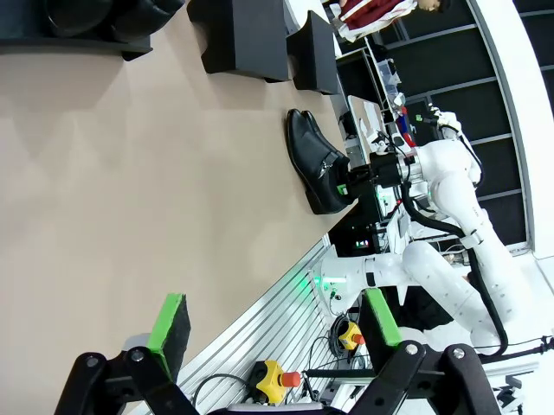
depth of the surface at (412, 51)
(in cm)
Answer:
391.7 centimetres.
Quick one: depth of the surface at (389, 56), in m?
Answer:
Estimated at 4.099 metres.
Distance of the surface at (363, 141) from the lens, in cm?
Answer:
Its depth is about 192.3 centimetres.
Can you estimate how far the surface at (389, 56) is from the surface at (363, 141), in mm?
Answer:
It comes to 3093 millimetres.
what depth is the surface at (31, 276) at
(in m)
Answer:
0.226 metres or so.
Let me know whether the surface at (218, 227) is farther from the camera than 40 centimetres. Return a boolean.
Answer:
true
